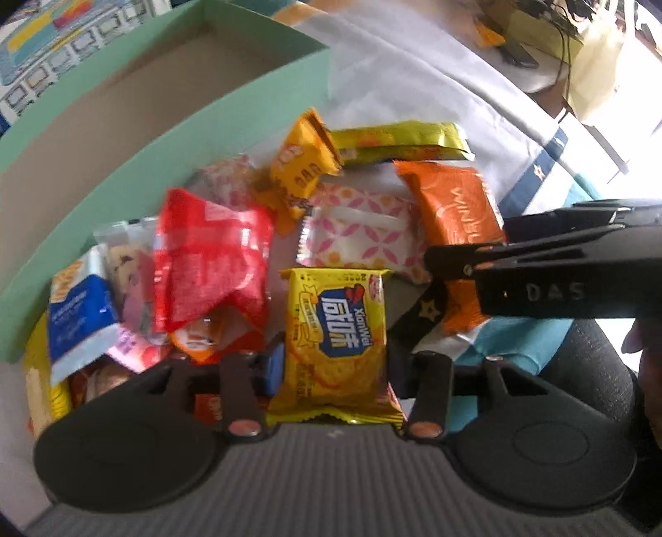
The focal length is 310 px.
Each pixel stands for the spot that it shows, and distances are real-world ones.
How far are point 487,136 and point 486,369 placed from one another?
0.758ft

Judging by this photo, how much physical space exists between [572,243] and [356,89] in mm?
231

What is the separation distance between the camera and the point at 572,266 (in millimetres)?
73

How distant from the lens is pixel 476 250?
0.13 meters

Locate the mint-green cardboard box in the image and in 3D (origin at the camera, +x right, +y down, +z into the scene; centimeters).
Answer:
(232, 124), at (-7.2, -9.8, 19.2)

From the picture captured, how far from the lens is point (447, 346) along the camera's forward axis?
0.16 m

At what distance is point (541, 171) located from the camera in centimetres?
23.2

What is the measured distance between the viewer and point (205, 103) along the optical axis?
0.771 feet

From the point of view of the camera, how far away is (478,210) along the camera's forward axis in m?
0.18

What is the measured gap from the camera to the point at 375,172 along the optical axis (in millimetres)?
215

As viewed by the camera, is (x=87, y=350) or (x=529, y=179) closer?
(x=87, y=350)

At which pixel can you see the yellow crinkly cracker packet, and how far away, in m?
(337, 331), 0.139 m

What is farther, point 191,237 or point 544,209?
point 544,209

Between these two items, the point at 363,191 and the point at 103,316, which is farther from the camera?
the point at 363,191

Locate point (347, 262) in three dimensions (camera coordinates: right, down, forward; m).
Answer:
(0.008, -0.001, 0.183)

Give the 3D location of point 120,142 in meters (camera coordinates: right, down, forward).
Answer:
(-0.198, -0.113, 0.218)

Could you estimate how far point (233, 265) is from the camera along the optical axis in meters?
0.15

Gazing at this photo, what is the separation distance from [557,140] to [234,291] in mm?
355

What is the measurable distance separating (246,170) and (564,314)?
7.86 inches
